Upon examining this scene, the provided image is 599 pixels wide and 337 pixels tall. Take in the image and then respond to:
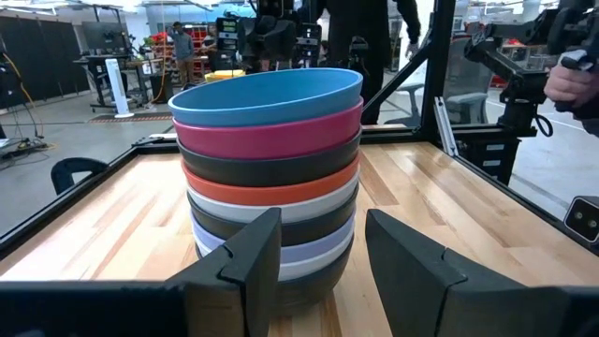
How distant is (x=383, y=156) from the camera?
0.684m

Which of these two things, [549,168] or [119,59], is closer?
[549,168]

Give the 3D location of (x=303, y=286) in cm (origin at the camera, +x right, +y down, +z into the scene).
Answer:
(0.2, 9.0, 23.4)

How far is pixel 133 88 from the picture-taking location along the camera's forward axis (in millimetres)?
5420

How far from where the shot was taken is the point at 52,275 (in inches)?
13.93

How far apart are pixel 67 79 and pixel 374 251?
671.6 cm

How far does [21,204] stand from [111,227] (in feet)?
8.936

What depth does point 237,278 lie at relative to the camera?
6.1 centimetres

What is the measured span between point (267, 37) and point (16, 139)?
4.466 meters

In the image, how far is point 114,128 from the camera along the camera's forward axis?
422.6cm

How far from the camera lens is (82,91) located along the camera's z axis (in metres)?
5.481

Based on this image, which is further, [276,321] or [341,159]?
[276,321]

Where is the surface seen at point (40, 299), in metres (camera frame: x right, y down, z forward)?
(-0.030, 0.015, 0.035)

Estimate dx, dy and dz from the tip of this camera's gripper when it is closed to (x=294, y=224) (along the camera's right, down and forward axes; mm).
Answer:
(-15, 17, 99)

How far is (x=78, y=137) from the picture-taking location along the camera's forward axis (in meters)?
3.890

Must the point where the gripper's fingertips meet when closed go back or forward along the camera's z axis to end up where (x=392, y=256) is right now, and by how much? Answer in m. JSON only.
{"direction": "back", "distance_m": 0.028}

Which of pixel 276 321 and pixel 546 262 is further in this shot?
pixel 546 262

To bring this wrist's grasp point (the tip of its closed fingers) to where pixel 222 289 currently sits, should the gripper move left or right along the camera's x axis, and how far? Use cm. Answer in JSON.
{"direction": "left", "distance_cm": 2.4}

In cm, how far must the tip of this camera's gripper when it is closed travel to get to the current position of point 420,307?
4.7

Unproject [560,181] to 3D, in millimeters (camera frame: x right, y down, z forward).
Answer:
(2189, 86, 2536)

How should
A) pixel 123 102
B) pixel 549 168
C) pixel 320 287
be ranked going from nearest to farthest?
pixel 320 287, pixel 549 168, pixel 123 102

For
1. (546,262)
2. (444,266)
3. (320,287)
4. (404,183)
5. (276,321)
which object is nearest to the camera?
(444,266)

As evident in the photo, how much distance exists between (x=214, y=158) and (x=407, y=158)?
557mm

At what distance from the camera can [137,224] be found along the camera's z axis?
453 mm

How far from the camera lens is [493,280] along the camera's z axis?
5.9cm

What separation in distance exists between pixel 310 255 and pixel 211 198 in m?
0.081

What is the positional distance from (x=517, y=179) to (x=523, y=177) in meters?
0.091
